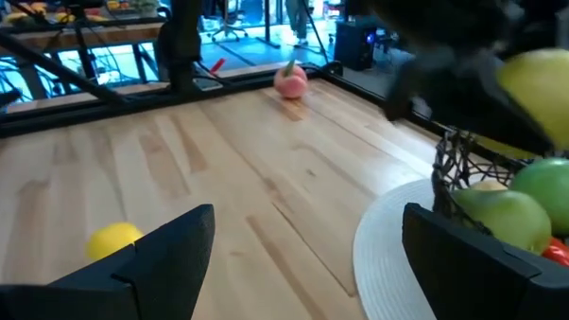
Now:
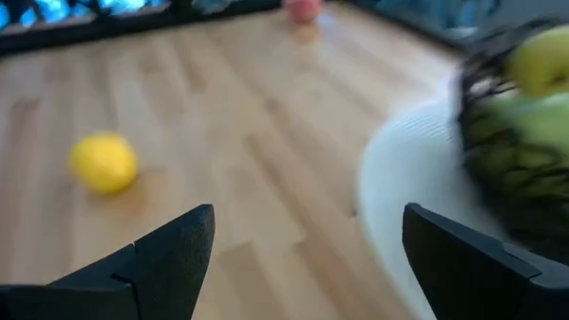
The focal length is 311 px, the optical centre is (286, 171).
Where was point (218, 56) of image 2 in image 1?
[216, 134]
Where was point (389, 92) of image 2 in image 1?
[374, 167]
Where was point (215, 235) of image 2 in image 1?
out of view
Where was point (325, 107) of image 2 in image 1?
[318, 184]
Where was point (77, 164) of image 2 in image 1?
[95, 256]
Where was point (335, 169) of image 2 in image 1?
[332, 248]
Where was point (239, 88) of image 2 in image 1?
[238, 167]
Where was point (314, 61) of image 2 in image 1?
[304, 137]
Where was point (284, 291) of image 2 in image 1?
out of view
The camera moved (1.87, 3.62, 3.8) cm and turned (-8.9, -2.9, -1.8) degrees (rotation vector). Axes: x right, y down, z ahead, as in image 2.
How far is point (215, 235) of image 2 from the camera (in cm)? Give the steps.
Same point in image 1: out of view, so can't triangulate
Estimated depth ≈ 26.4 cm
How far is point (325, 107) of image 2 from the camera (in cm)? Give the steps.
Same point in image 1: (318, 184)
Lens distortion: small
Corrected for the turn = (318, 184) rotated by (8.9, 2.9, 1.8) degrees = (335, 137)
Shift in y = 137 − 107 = 30 px
Pixels from centre = 137 − 171 = -34 px
Depth = (focal length × move down − pixels from centre × move ahead) / shift = (311 × 3.62 − (-34) × 3.8) / 30 = (1125.82 − (-129.2)) / 30 = 1255.02 / 30 = 41.8 cm
